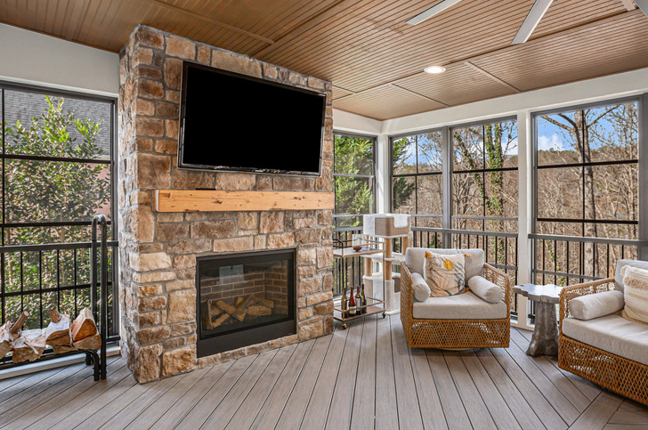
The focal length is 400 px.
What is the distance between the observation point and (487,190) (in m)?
4.52

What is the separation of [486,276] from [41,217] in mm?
3819

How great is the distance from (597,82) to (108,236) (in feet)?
14.8

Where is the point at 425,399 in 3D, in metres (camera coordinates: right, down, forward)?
(0.67, 1.22, 2.61)

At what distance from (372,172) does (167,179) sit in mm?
3085

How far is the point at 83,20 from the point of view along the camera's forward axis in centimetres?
283

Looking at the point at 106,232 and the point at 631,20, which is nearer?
the point at 631,20

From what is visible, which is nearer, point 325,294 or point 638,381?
point 638,381

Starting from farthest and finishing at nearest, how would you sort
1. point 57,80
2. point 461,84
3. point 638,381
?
1. point 461,84
2. point 57,80
3. point 638,381

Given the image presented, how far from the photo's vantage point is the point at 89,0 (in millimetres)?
2537

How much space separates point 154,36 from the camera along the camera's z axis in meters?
2.91

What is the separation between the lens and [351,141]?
530cm

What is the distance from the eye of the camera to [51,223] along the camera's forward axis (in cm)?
327

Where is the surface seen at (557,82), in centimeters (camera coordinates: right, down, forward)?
(225, -128, 375)

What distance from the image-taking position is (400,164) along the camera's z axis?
540 cm

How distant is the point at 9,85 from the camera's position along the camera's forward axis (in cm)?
309

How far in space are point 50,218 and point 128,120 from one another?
998 mm

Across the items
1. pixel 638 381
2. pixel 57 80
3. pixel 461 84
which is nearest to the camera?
pixel 638 381

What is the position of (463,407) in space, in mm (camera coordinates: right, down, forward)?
(889, 1221, 2490)

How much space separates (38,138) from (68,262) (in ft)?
3.18

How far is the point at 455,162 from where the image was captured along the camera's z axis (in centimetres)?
480

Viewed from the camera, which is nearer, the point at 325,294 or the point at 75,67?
the point at 75,67

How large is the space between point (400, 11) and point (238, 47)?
1.33 metres
